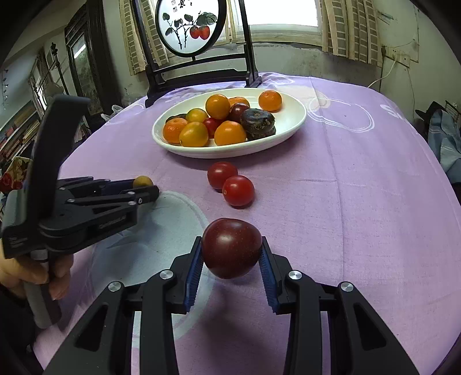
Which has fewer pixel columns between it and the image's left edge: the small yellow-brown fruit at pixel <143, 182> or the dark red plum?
The small yellow-brown fruit
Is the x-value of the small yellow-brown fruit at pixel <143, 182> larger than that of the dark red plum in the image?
No
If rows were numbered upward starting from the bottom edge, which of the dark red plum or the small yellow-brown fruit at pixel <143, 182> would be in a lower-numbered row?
The dark red plum
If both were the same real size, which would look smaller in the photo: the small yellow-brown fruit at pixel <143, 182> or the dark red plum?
The small yellow-brown fruit
